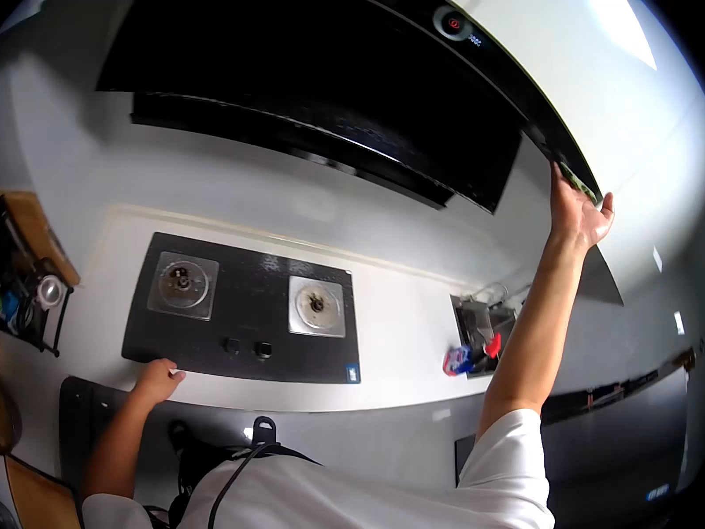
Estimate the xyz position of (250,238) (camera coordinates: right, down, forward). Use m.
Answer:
(-0.350, -0.093, 0.880)

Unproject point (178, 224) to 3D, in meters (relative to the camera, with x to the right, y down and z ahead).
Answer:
(-0.576, -0.140, 0.762)

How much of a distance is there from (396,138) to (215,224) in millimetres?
666

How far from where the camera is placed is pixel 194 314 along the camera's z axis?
0.681 meters

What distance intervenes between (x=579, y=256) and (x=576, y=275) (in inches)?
1.06

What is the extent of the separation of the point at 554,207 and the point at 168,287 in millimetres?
936

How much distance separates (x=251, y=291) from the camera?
2.673ft

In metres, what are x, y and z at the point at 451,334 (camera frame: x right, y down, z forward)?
(0.471, 0.326, 1.190)

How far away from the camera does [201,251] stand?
0.794 metres

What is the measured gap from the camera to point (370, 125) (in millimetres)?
429

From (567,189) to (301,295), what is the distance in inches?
32.10

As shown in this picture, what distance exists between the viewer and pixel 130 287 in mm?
617

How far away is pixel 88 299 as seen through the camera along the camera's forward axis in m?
0.541

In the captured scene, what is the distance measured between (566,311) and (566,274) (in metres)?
0.051

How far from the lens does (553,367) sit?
282 mm

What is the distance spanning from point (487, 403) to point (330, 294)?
0.709 meters

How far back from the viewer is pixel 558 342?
11.10 inches

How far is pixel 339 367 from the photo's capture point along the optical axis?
84.5 cm
